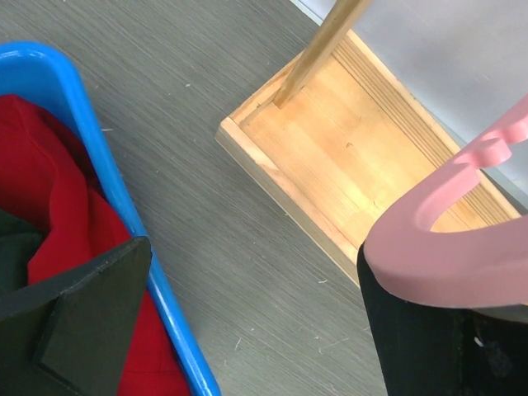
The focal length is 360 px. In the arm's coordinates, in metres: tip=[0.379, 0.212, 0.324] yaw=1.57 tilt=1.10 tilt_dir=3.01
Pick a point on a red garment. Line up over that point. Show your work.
Red garment: pixel (16, 154)
Where the gripper would land: (191, 266)
Offset right in the image ~ -0.166 m
Offset up in the image ~ 0.093 m
Image right, in the arm's axes = (cos(yaw), sin(yaw)) = (cos(1.57), sin(1.57)) = (0.001, 1.000)
Image up, in the arm's axes = (-sin(yaw), cos(yaw)) = (-1.000, 0.001)
Move = offset right * image right + offset up * image up = -0.166 * (0.001, 1.000) + 0.093 * (-1.000, 0.001) = (-0.093, -0.166) m
New position = tip + move = (0.379, 0.212) + (-0.093, -0.166) = (0.286, 0.046) m
Distance to move = sqrt((-0.093)**2 + (-0.166)**2) = 0.190 m
Lined up before moving (within 0.02 m)? 0.190 >= 0.02, so no
